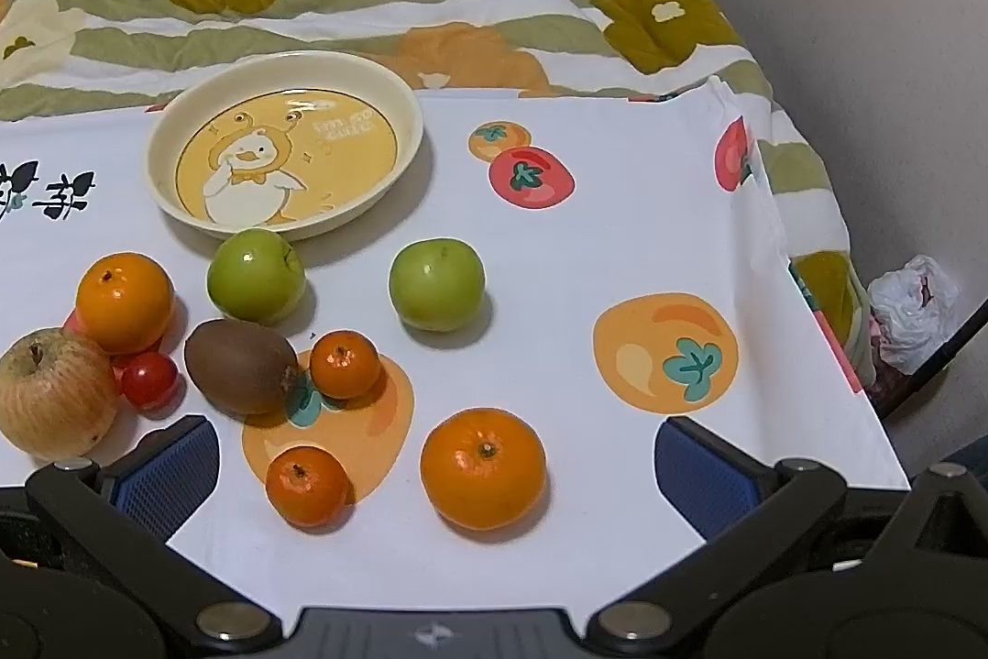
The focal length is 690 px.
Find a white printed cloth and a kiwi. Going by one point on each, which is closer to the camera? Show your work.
White printed cloth: pixel (603, 266), depth ~ 41.9 cm
Kiwi: pixel (241, 364), depth ~ 34.0 cm
Compare the depths: 34.0 < 41.9
Closer: kiwi
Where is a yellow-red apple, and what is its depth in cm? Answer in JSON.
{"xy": [52, 391], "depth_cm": 29.8}
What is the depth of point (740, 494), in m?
0.097
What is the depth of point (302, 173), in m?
0.471
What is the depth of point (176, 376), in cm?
35.4
